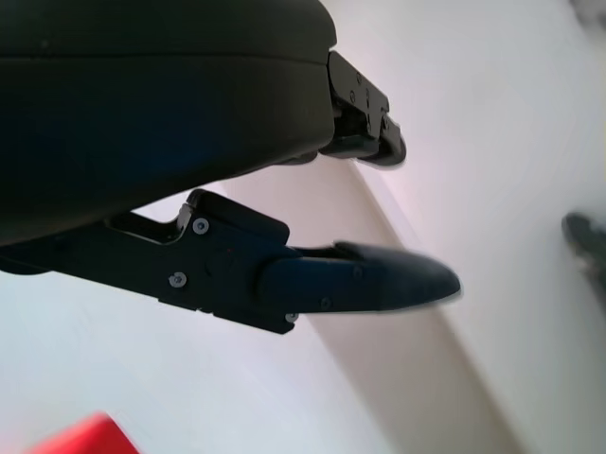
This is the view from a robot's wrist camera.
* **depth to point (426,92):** 455 mm
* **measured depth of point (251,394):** 277 mm
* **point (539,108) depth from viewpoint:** 447 mm
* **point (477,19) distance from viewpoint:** 449 mm
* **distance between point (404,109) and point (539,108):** 162 mm
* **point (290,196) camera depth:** 463 mm
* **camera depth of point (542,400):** 454 mm
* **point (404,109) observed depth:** 456 mm
